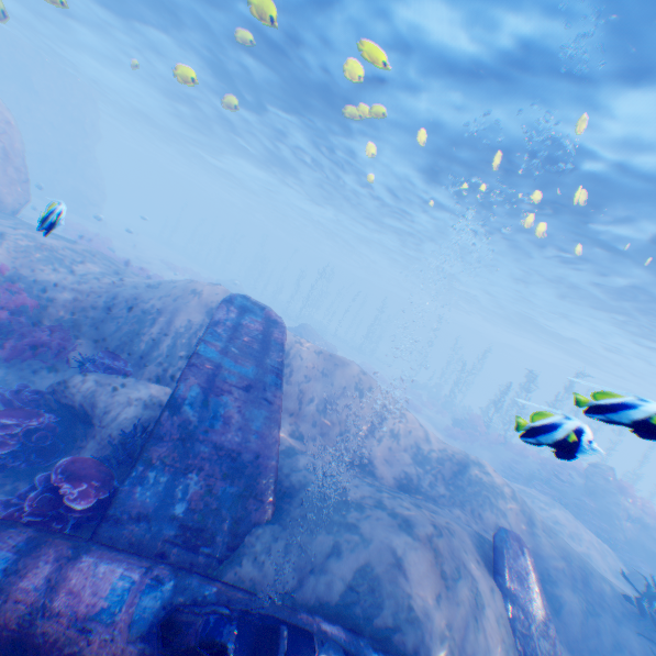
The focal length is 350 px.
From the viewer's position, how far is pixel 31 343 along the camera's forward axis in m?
8.64

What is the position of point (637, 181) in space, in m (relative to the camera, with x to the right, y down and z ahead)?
(9.95, -4.68, 11.68)

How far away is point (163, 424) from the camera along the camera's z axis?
6.31m

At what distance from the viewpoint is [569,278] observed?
73.6 ft

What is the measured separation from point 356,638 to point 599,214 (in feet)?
54.9

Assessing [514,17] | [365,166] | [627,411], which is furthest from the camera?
[365,166]

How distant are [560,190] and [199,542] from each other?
16.7 meters

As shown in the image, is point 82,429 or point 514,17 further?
point 514,17

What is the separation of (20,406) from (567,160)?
56.3ft

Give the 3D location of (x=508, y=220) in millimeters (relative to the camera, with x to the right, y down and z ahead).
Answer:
(9464, -5641, 18902)

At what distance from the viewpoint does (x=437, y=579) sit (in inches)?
217

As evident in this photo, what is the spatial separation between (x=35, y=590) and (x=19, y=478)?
3.67m

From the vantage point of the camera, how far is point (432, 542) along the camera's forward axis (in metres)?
5.94

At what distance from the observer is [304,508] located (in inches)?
254

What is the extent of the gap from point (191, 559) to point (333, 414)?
521 cm

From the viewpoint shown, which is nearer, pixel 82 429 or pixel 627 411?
pixel 627 411

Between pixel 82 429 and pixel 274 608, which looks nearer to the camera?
pixel 274 608

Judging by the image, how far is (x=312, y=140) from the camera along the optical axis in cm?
2153

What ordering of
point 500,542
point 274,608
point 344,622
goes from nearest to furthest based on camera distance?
point 274,608
point 344,622
point 500,542

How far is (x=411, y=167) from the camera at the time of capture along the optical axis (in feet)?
60.9

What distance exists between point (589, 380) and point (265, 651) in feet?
254

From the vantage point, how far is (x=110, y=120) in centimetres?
5186

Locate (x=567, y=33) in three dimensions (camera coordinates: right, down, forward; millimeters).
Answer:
(5455, -6710, 8319)
